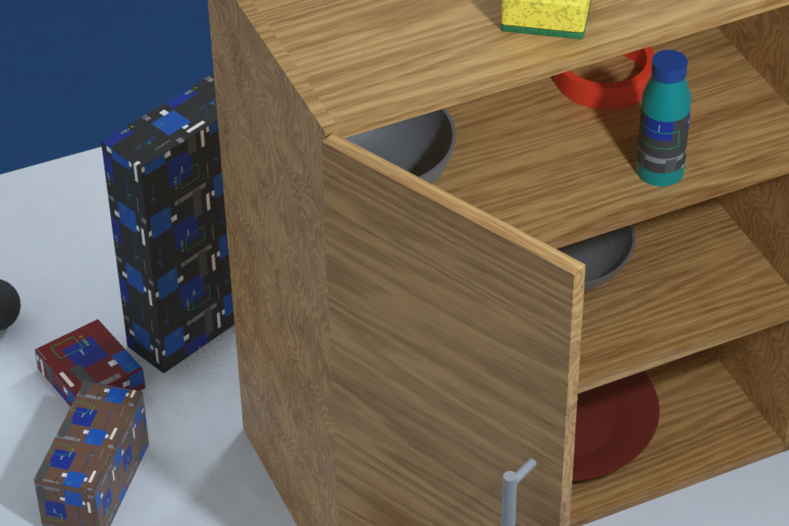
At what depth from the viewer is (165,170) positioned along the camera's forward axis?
2251 millimetres

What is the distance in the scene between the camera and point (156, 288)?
2.333 m

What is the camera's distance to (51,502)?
222.6cm

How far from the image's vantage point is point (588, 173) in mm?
2034

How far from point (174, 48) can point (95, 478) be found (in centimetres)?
220.1

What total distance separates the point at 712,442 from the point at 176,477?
538 millimetres

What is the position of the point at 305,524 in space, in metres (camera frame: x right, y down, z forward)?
(-0.086, 0.252, 2.228)

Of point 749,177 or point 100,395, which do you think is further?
point 100,395

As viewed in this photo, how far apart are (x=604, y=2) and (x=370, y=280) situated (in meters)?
0.304

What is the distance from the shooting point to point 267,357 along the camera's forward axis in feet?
7.117

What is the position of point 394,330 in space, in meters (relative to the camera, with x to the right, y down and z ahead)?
(0.000, 0.054, 1.850)

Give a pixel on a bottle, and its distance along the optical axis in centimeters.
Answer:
[664, 121], 197.0 centimeters

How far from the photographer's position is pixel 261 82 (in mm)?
1904

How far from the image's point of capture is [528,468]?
5.962 feet

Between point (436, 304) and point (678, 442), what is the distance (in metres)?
0.604

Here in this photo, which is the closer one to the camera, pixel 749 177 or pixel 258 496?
pixel 749 177

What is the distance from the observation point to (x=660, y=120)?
1.971 metres

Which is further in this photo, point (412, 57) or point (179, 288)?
point (179, 288)
